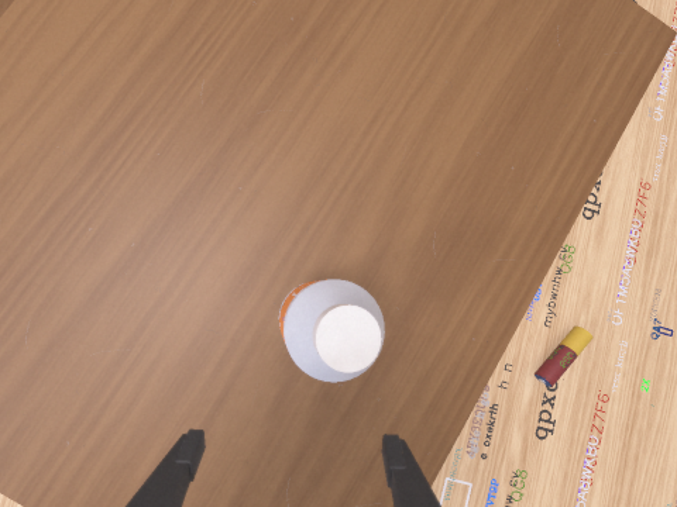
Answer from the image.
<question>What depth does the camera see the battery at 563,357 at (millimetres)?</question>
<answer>314mm</answer>
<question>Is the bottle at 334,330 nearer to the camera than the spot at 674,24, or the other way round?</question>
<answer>The bottle at 334,330</answer>
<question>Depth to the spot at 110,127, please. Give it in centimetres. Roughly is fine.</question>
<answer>28cm</answer>
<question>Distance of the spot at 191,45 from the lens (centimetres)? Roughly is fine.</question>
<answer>29cm</answer>
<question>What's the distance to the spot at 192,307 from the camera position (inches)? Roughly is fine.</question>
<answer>11in</answer>
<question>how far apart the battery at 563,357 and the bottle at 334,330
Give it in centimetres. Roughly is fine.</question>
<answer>22cm</answer>
